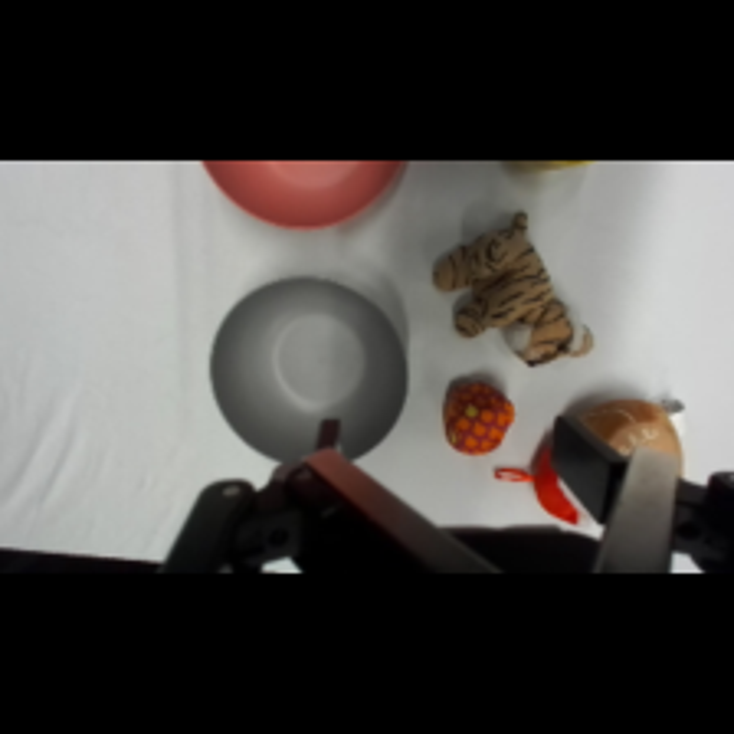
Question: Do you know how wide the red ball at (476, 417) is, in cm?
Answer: Somewhere near 6.2 cm.

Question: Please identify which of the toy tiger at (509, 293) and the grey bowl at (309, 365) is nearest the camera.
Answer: The nearer one is the toy tiger.

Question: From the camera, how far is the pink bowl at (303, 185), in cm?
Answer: The pink bowl at (303, 185) sits about 36.4 cm away.

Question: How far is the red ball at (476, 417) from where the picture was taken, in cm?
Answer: Roughly 35.9 cm from the viewpoint.

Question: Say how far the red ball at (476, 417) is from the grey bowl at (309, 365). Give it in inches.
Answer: About 6.8 in.

